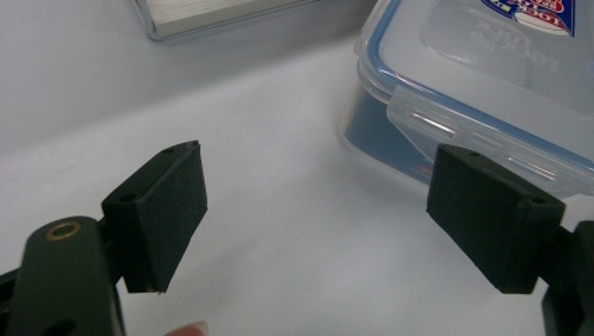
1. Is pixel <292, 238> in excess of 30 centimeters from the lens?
nope
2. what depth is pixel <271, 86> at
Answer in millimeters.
199 millimeters
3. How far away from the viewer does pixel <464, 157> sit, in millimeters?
93 millimeters
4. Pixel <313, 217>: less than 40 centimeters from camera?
yep
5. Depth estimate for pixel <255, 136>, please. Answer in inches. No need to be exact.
7 inches
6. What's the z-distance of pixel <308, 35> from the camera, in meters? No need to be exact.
0.23 meters
